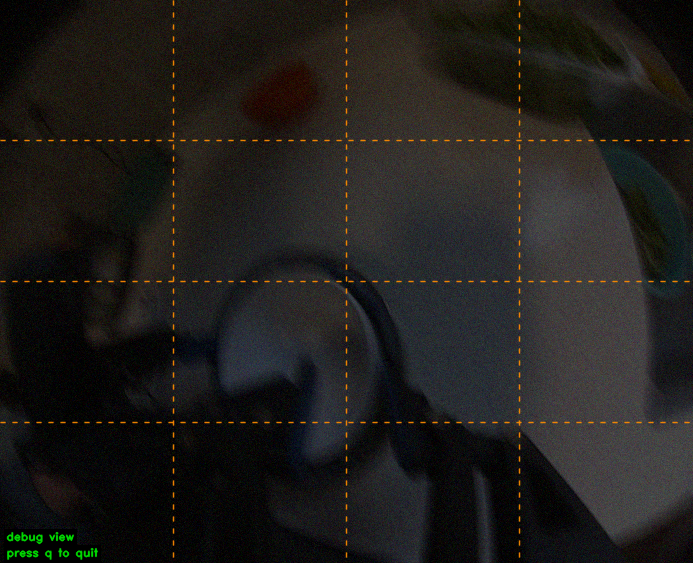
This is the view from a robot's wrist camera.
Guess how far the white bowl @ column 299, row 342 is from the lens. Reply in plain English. That's 17.6 centimetres.
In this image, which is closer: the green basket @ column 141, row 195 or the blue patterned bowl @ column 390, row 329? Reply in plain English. Looks like the blue patterned bowl.
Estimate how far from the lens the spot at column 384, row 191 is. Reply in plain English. Looks like 20.4 centimetres.
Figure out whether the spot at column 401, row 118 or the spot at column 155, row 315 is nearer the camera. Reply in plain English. Should be the spot at column 401, row 118.
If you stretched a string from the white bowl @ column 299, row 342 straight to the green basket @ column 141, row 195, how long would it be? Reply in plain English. Approximately 48.8 centimetres.
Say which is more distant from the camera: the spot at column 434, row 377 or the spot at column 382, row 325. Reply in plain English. Probably the spot at column 434, row 377.
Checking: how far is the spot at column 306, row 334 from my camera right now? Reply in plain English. I'd estimate 17.4 centimetres.
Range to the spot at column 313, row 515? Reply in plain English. It's about 17.2 centimetres away.
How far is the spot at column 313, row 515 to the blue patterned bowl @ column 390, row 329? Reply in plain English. Straight line: 18.1 centimetres.
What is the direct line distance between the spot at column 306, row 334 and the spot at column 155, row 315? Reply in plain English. approx 27.2 centimetres
